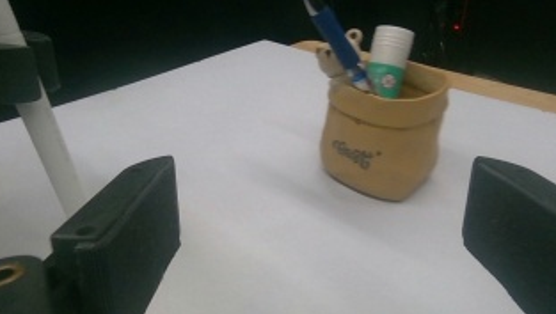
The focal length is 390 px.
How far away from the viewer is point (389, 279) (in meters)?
0.211

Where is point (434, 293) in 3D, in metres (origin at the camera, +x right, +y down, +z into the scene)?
(0.082, 0.072, 0.203)

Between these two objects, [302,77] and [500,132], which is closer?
[500,132]

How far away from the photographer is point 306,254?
0.231 m

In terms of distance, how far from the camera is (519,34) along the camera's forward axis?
166.5 centimetres

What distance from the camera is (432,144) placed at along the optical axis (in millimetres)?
255

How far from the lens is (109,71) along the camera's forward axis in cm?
110.1

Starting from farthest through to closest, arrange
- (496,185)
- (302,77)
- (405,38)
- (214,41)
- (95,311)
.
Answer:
(214,41) > (302,77) > (405,38) > (496,185) > (95,311)

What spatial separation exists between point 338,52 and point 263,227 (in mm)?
120

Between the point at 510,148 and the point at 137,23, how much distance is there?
1069mm

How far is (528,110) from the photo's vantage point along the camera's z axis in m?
0.370

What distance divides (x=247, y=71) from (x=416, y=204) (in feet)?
1.010

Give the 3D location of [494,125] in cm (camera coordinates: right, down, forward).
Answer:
(19.8, -2.9, 35.0)

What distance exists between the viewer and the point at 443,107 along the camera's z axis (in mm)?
242

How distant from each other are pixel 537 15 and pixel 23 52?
1916 millimetres

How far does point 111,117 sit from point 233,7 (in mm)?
1029

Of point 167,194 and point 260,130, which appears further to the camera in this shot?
point 260,130

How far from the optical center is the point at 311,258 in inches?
8.96

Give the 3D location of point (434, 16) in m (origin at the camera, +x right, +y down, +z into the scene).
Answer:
(0.726, -0.651, 1.777)

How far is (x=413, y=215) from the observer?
0.835 feet

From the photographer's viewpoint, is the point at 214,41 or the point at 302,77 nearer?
the point at 302,77

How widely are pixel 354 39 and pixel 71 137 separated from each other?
28.4 cm

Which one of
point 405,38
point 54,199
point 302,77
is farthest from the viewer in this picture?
point 302,77
